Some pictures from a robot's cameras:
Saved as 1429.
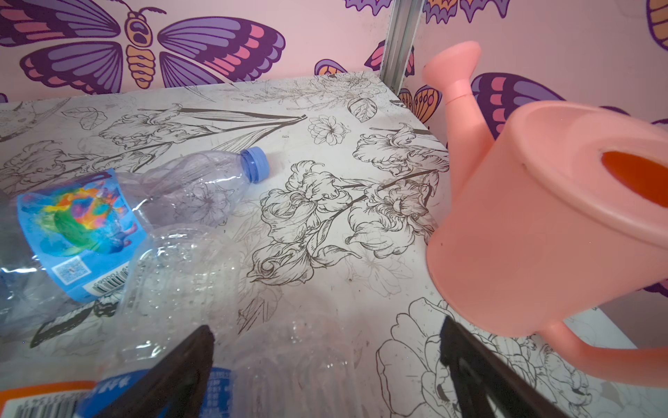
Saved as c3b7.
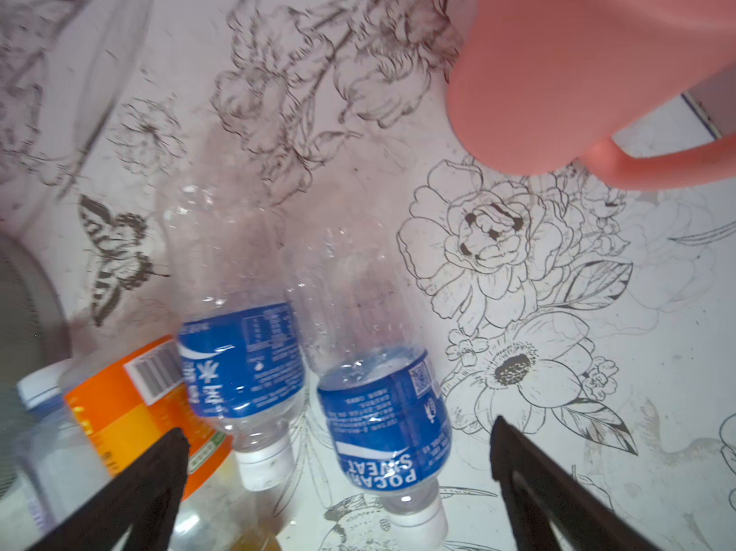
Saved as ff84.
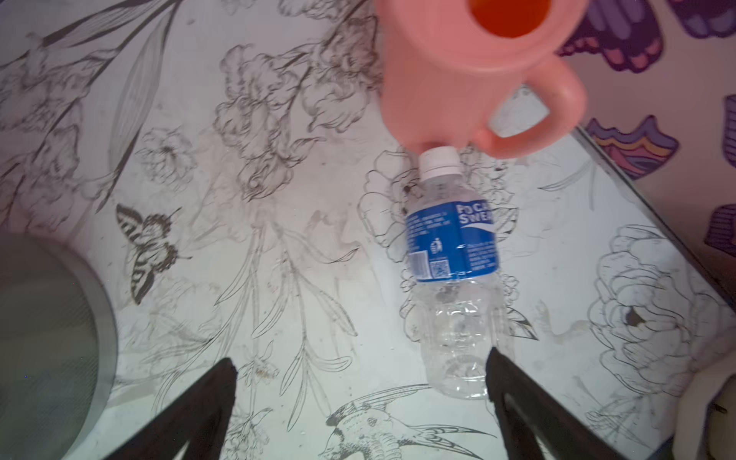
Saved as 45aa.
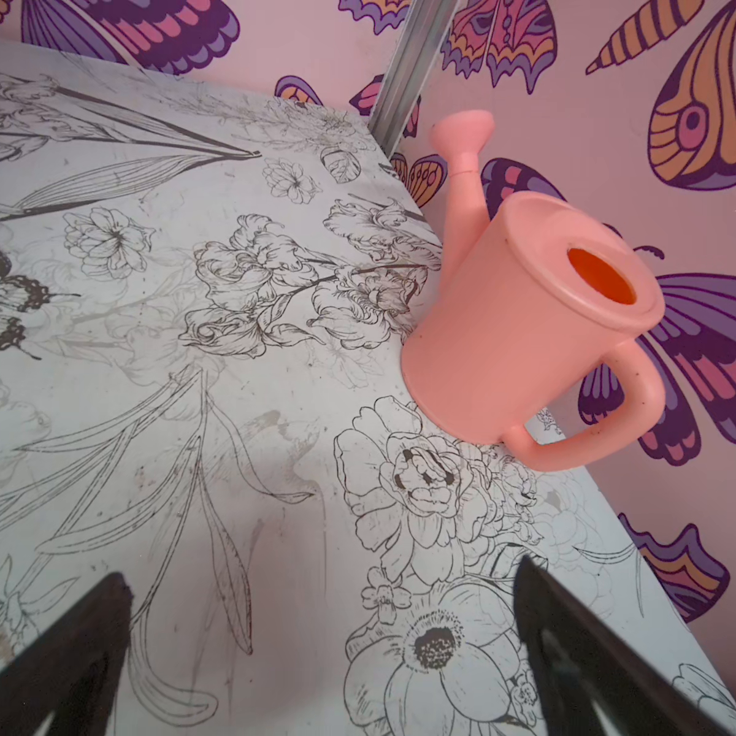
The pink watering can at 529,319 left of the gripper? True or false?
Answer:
False
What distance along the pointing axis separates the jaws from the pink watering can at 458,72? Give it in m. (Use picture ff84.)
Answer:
0.078 metres
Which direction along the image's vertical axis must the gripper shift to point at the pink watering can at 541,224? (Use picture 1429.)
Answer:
Up
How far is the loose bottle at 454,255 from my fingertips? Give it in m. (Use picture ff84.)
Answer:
0.105 metres
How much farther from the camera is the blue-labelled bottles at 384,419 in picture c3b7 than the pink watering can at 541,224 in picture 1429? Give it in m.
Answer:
0.036 metres
